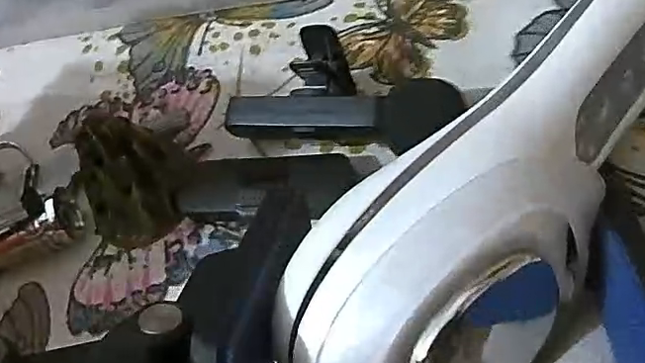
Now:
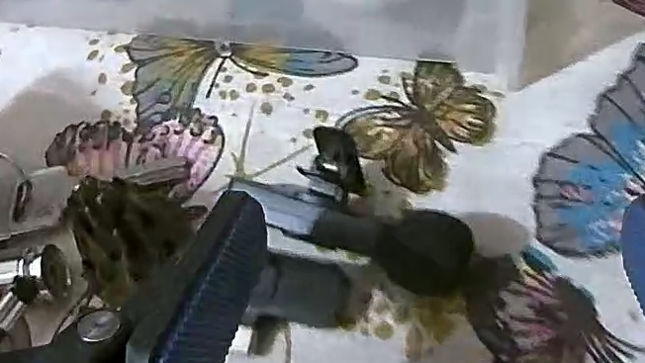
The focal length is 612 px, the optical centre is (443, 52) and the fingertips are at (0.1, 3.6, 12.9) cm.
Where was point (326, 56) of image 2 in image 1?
[304, 1]
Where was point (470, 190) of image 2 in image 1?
[454, 75]
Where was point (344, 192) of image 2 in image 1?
[335, 82]
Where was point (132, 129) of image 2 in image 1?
[131, 99]
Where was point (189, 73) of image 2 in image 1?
[179, 40]
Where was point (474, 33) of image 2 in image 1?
out of view
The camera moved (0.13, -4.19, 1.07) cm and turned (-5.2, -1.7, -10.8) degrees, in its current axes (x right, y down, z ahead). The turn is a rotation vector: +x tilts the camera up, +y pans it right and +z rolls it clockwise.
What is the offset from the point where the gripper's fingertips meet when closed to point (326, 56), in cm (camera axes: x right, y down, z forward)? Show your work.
Same point in image 1: (304, 1)
Lens distortion: small
Without the rotation = (304, 1) rotated by (5.2, 1.7, 10.8) degrees = (338, -78)
Disparity in y = -78 − 56 = -134 px
Pixels from centre = -78 − 52 = -130 px
Depth = (focal length × move down − pixels from centre × move ahead) / disparity = (612 × (-4.19) − (-130) × 1.07) / (-134) = (-2564.28 − (-139.1)) / (-134) = -2425.18 / (-134) = 18.1 cm
Right of the camera = (x − centre x) × depth / focal length = (326 − 443) × 18.1 / 612 = -3.5 cm
Down from the camera = (y − centre y) × depth / focal length = (56 − 52) × 18.1 / 612 = 0.1 cm
Offset = (right, down, depth) − fingertips = (-3.5, 0.1, 18.1) − (0.1, 3.6, 12.9) = (-3.6, -3.5, 5.2) cm
If I closed now, would that point be between the fingertips? no
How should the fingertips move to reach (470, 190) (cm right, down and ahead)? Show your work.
Same point in image 1: (454, 75)
Lens distortion: small
Without the rotation = (454, 75) rotated by (5.2, 1.7, 10.8) degrees = (473, 23)
Disparity in y = 23 − 190 = -167 px
Pixels from centre = 23 − 52 = -29 px
Depth = (focal length × move down − pixels from centre × move ahead) / disparity = (612 × (-4.19) − (-29) × 1.07) / (-167) = (-2564.28 − (-31.03)) / (-167) = -2533.25 / (-167) = 15.2 cm
Right of the camera = (x − centre x) × depth / focal length = (470 − 443) × 15.2 / 612 = 0.7 cm
Down from the camera = (y − centre y) × depth / focal length = (190 − 52) × 15.2 / 612 = 3.4 cm
Offset = (right, down, depth) − fingertips = (0.7, 3.4, 15.2) − (0.1, 3.6, 12.9) = (0.6, -0.2, 2.3) cm
If I closed now, would that point be between the fingertips? no
